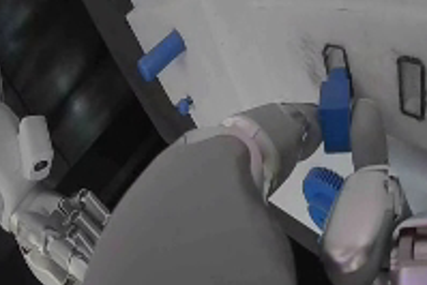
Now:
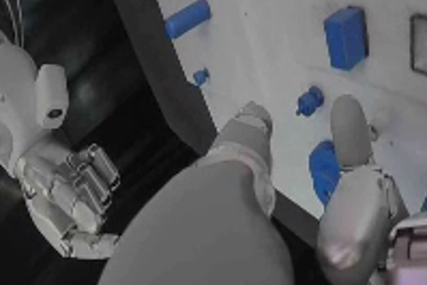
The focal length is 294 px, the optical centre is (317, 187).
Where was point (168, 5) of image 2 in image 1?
[144, 36]
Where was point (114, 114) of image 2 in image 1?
[108, 129]
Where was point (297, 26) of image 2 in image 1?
[274, 62]
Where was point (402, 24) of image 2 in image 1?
[388, 66]
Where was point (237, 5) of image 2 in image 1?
[211, 35]
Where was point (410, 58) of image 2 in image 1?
[400, 101]
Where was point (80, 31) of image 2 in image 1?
[65, 52]
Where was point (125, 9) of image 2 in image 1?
[105, 32]
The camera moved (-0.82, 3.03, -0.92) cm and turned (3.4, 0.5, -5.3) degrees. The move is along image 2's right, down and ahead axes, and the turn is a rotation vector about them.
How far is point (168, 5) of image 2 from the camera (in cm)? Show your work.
Same point in image 1: (144, 36)
Lens distortion: too large to triangulate
Depth ≈ 26.7 cm
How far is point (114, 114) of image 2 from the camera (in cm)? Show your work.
Same point in image 1: (108, 129)
Lens distortion: too large to triangulate
Depth ≈ 94.4 cm
